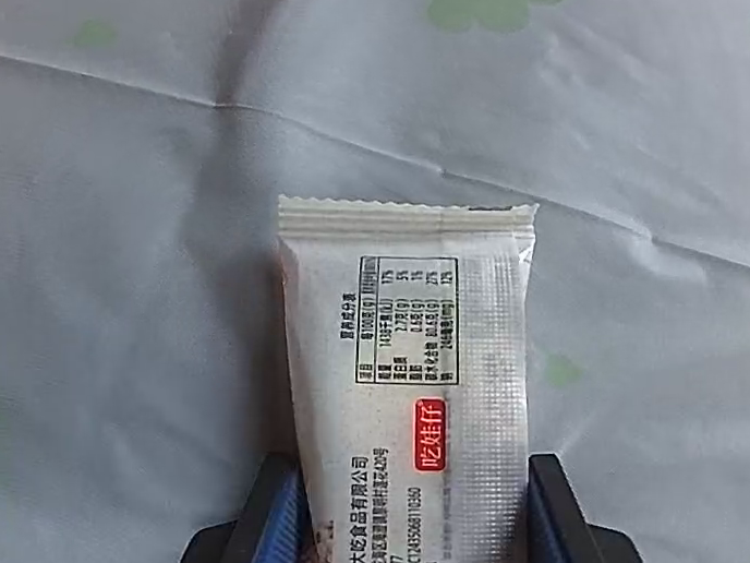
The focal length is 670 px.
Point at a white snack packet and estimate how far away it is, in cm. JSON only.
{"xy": [415, 406], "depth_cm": 11.4}
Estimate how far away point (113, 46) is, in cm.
15.0
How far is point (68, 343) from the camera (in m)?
0.125
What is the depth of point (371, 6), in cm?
15.6
